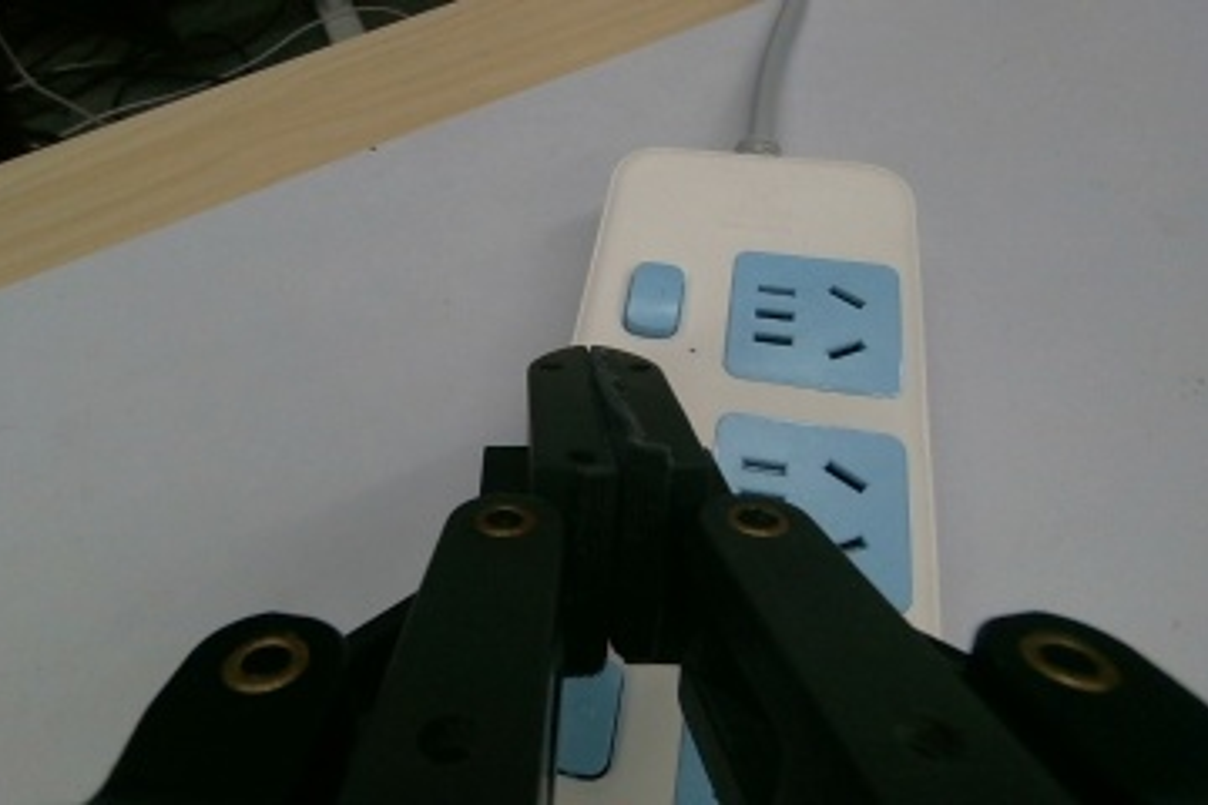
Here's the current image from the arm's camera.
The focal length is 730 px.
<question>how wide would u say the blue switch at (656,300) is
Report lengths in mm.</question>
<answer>12 millimetres.</answer>
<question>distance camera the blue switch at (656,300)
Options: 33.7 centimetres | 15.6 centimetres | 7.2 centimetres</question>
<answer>15.6 centimetres</answer>
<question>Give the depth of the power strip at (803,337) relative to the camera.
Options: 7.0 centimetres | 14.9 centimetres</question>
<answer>14.9 centimetres</answer>
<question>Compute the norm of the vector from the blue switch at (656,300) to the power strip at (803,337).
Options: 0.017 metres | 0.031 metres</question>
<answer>0.031 metres</answer>
